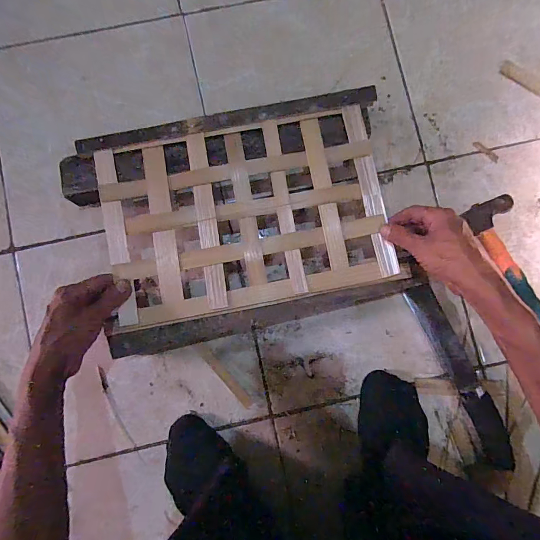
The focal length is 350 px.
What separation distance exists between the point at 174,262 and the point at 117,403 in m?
0.214

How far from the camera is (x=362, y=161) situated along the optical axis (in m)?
0.449

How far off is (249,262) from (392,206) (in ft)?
0.759

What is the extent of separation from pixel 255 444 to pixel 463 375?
0.967ft

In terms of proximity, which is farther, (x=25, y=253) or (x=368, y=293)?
(x=25, y=253)

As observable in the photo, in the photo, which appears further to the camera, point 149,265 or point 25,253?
point 25,253

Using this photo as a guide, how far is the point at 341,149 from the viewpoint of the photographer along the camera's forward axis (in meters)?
0.452

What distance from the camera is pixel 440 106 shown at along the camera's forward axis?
519 millimetres

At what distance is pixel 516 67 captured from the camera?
524mm

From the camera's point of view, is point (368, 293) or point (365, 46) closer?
point (368, 293)

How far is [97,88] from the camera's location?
51.4cm

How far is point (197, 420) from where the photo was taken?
0.476m

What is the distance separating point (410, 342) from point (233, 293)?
25.8 centimetres

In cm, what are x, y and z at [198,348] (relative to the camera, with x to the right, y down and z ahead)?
(-9.9, 10.8, 48.3)

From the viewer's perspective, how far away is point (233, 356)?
48.6 cm

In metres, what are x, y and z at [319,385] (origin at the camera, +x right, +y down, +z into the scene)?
(0.069, 0.161, 0.487)

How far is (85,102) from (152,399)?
1.440 feet

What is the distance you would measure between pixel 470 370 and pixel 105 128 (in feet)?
2.017

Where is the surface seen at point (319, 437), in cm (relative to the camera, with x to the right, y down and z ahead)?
(6.8, 22.7, 47.5)

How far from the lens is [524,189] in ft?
1.675

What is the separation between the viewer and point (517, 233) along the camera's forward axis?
502 millimetres
